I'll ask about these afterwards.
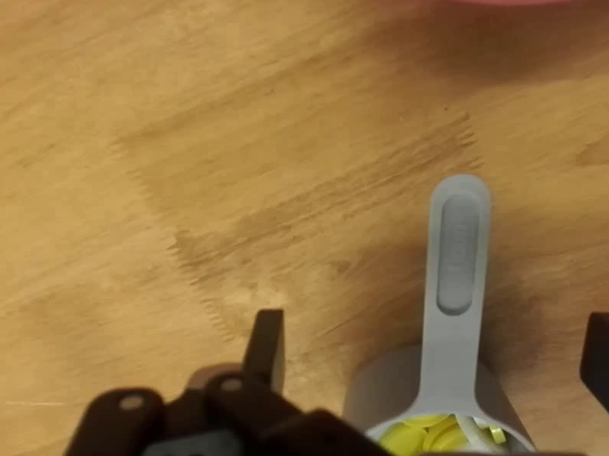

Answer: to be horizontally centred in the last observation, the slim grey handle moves left.
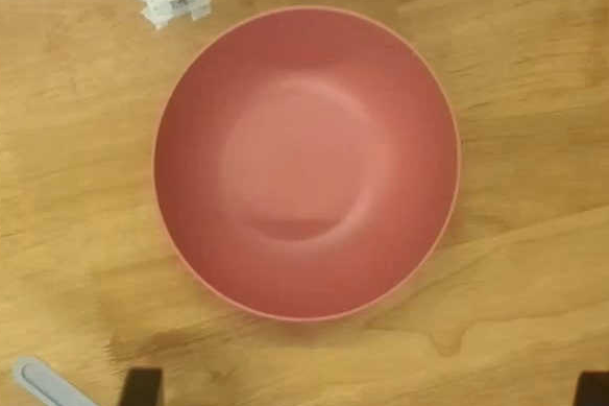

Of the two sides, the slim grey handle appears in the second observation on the left.
